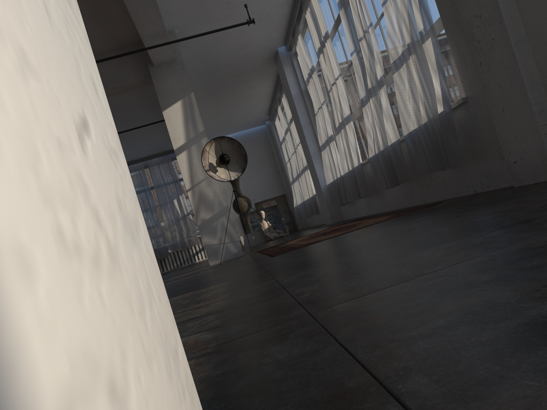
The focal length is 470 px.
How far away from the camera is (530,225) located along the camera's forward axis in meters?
1.57

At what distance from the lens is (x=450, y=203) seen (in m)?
4.20

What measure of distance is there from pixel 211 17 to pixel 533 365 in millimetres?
8331

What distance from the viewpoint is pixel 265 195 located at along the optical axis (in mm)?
16955

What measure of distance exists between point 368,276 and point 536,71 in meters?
2.50

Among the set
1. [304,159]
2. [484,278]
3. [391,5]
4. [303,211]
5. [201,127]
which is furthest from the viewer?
[303,211]

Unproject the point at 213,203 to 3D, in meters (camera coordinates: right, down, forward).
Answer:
(-1.33, -0.20, 7.90)

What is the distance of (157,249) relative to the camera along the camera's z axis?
15762 mm

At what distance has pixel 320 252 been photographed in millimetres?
3268

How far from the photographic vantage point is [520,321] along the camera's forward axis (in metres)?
0.70

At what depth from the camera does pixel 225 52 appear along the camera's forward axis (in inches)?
376

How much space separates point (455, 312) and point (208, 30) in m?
8.44

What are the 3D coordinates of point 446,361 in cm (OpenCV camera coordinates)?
(21, 20, 64)

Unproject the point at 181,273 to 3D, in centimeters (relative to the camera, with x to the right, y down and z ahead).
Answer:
(-212, 109, 894)

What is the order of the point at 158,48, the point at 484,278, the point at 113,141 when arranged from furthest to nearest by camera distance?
the point at 158,48
the point at 484,278
the point at 113,141

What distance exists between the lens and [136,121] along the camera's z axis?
1215 cm

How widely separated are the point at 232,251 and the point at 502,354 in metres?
7.41

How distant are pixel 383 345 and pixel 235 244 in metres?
7.20

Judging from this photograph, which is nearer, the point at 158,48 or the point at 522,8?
the point at 522,8

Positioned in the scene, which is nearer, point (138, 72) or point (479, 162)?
point (479, 162)

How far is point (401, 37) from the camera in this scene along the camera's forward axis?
4.87m

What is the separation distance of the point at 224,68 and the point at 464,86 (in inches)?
284

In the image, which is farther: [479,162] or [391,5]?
[391,5]
